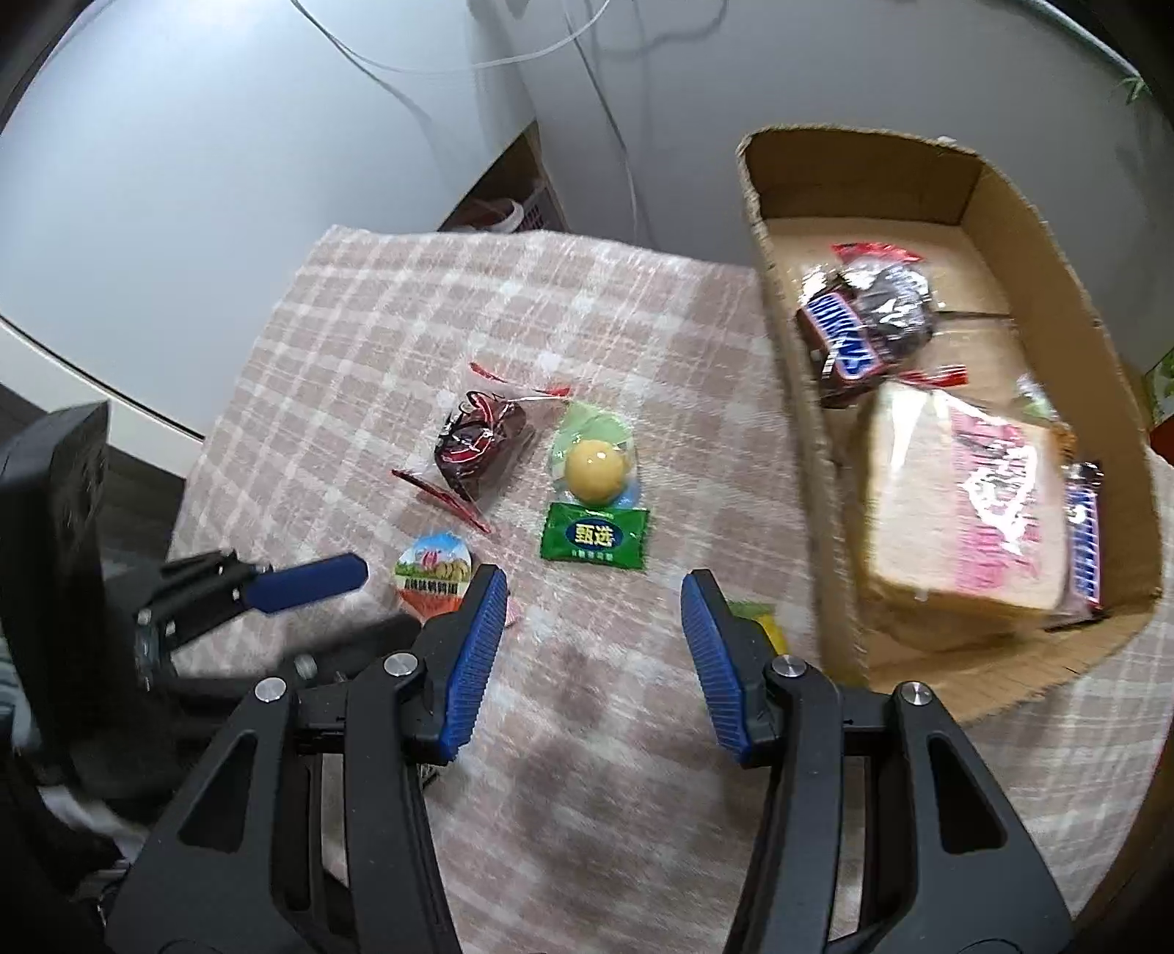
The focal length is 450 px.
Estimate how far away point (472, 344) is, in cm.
24.1
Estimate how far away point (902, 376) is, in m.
0.161
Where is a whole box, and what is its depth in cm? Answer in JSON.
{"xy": [817, 187], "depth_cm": 19.7}
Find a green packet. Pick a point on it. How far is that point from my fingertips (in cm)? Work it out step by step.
Where the fingertips would meet: pixel (593, 588), depth ≈ 12.9 cm
Green packet: pixel (609, 534), depth ≈ 18.3 cm
Forward = object depth − fingertip depth = 18.3 − 12.9 = 5.4 cm
Right of the fingertips ≈ 0.7 cm
Down from the fingertips ≈ -0.7 cm
Distance = √(forward² + right² + down²) = √(5.4² + 0.7² + (-0.7)²) = 5.5 cm
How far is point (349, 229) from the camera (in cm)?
33.3
